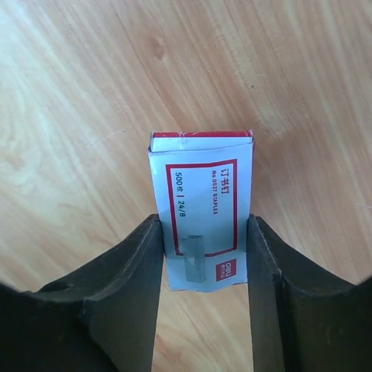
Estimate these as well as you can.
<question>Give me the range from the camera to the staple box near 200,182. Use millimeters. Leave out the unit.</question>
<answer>124</answer>
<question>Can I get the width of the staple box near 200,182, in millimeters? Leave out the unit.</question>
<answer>36</answer>
